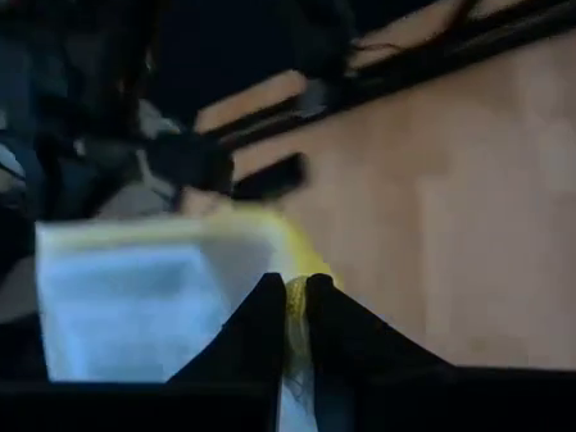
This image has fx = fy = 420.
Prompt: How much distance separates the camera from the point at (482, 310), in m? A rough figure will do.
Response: Close to 0.45 metres.

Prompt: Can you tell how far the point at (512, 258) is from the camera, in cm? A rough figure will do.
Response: Close to 46 centimetres.

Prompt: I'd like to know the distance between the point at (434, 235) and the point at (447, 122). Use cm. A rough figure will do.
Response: It's about 18 centimetres.

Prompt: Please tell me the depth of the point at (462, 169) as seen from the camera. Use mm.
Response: 554 millimetres or so.

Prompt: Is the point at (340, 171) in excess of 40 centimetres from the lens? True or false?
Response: True

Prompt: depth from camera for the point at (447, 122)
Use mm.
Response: It's about 608 millimetres away.

